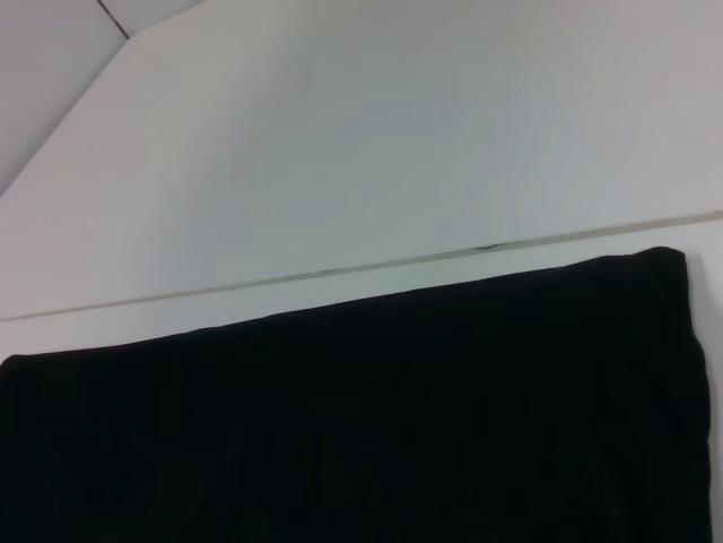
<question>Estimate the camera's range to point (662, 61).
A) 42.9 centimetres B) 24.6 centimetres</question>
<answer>A</answer>
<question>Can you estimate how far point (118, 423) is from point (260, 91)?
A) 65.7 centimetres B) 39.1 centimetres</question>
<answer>B</answer>
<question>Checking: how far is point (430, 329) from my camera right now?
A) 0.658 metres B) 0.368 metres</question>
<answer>B</answer>
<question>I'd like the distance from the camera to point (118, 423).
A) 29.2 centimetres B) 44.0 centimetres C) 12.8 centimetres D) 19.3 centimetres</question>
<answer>B</answer>
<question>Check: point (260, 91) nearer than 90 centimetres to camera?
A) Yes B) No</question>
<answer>A</answer>
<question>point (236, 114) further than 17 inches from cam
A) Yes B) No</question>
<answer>A</answer>
